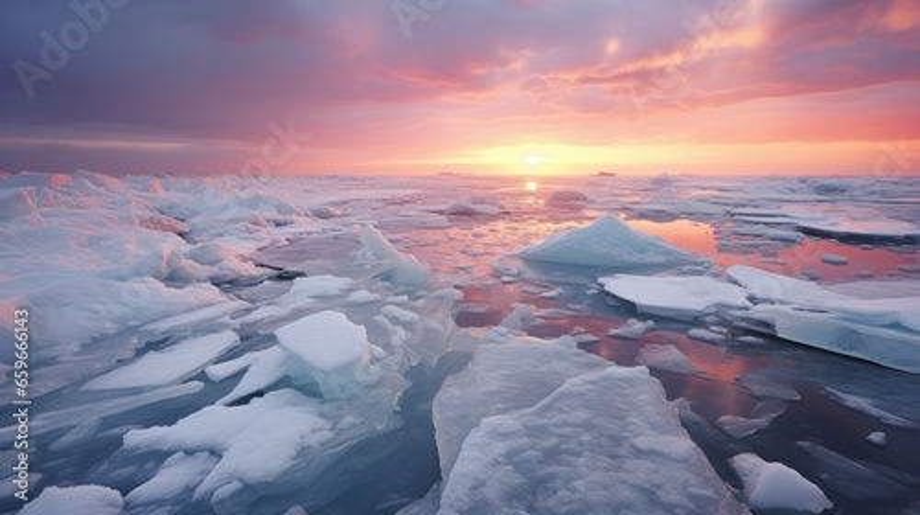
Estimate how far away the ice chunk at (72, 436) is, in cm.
298.6
